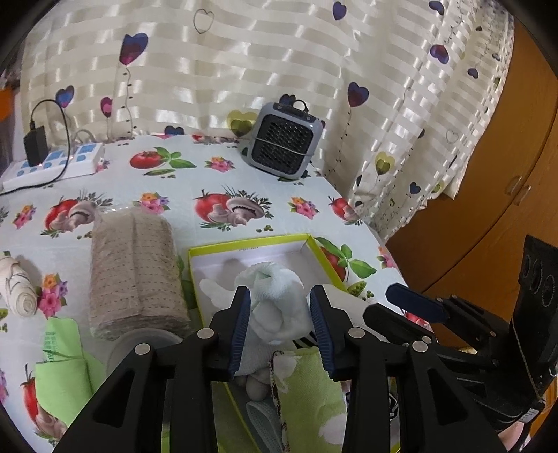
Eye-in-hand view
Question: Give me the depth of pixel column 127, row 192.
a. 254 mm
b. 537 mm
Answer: a.

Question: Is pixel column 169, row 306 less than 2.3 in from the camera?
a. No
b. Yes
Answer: a.

